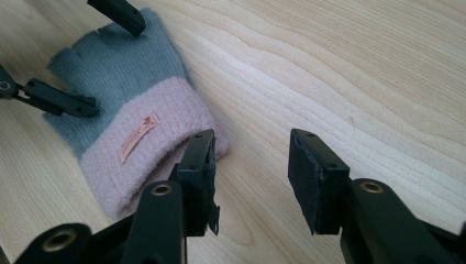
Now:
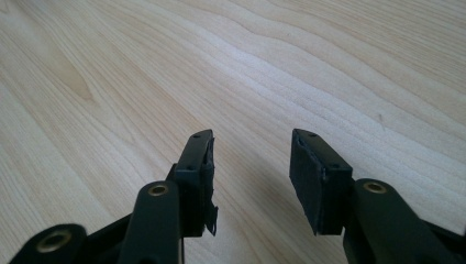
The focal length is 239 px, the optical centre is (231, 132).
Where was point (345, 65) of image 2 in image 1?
[325, 76]
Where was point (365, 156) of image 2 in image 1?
[338, 150]
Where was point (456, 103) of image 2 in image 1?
[410, 110]
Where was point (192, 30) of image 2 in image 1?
[198, 41]
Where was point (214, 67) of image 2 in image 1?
[217, 74]
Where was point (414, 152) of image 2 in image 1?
[377, 148]
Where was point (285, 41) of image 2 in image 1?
[277, 54]
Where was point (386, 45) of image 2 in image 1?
[359, 61]
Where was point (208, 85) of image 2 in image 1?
[211, 88]
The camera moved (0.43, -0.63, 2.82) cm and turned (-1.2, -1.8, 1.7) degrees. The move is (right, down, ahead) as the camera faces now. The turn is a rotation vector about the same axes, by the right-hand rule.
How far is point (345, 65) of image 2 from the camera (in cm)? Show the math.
Same point in image 1: (325, 76)
Lens distortion: small
With the camera's turn undone = (325, 76) rotated by (1.2, 1.8, -1.7) degrees = (332, 67)
Disparity in x = 332 - 345 = -13 px
Pixels from centre = 332 - 231 = 101 px
Depth = (focal length * move right - pixels from centre * move ahead) / disparity = (239 * 0.43 - 101 * 2.82) / (-13) = (102.77 - 284.82) / (-13) = -182.05 / (-13) = 14.0 cm
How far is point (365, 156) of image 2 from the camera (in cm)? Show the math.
Same point in image 1: (338, 150)
Lens distortion: small
With the camera's turn undone = (338, 150) rotated by (1.2, 1.8, -1.7) degrees = (347, 142)
Disparity in x = 347 - 365 = -18 px
Pixels from centre = 347 - 231 = 116 px
Depth = (focal length * move right - pixels from centre * move ahead) / disparity = (239 * 0.43 - 116 * 2.82) / (-18) = (102.77 - 327.12) / (-18) = -224.35 / (-18) = 12.5 cm
